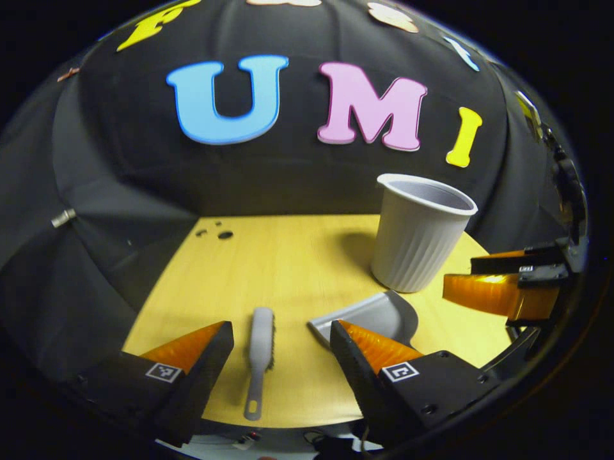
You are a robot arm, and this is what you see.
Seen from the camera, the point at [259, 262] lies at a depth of 0.483m.
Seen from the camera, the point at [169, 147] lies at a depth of 0.407m.
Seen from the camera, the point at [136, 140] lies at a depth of 0.356m.
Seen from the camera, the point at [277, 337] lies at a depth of 0.298m.
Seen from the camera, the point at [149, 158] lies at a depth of 0.406m.
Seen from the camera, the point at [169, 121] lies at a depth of 0.358m.
